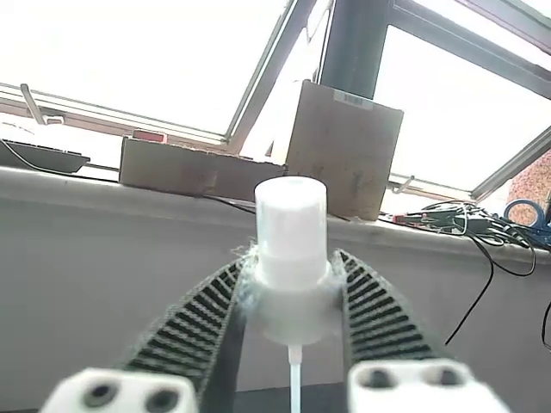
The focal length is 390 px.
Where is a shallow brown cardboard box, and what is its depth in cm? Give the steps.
Position in the image: (151, 165)
Edges: (197, 194), (204, 151)
Size in pixels = sqrt((204 - 197)**2 + (194 - 151)**2) = 44 px
Actual size ~ 5.1 cm
Depth = focal length * actual size / size in pixels = 390 * 5.1 / 44 = 45.2 cm
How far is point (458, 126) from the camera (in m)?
1.075
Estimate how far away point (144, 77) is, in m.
0.815
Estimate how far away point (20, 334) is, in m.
0.413
